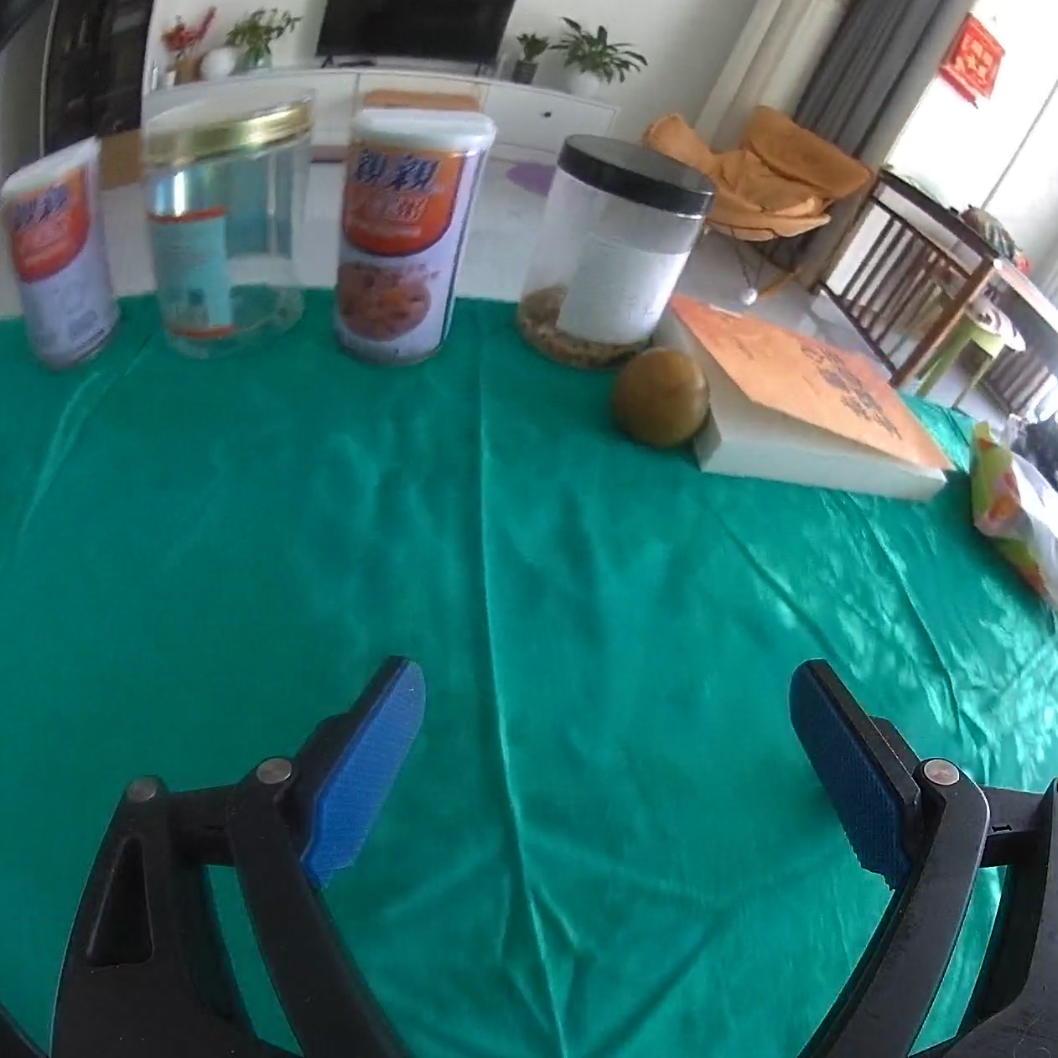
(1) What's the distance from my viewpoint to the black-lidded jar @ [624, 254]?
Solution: ~9.0 inches.
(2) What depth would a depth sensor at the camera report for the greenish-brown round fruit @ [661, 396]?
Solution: ~9.3 inches.
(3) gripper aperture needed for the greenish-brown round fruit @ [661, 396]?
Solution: ~1.8 inches.
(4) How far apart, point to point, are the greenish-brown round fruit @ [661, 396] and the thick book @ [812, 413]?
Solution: ~3.5 inches.
